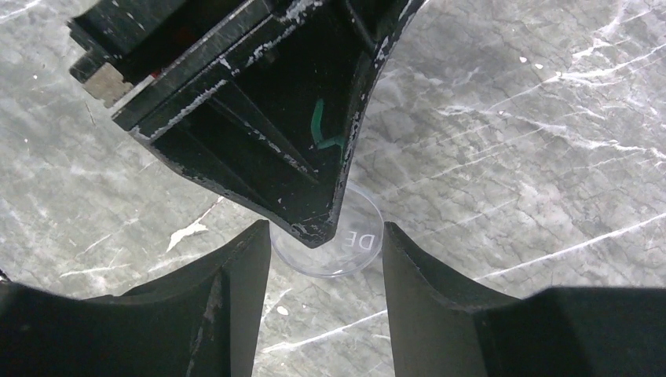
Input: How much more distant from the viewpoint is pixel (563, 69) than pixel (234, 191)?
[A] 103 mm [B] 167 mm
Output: A
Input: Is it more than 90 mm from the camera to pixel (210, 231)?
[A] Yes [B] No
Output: A
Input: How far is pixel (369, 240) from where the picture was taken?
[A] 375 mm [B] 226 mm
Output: B
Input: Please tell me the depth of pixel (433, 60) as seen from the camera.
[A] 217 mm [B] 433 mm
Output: A
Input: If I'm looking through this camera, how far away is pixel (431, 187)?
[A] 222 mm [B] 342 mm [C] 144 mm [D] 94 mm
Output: A
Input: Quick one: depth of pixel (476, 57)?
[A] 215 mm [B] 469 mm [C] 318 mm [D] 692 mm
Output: A
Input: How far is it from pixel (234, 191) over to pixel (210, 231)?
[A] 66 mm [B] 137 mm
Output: B
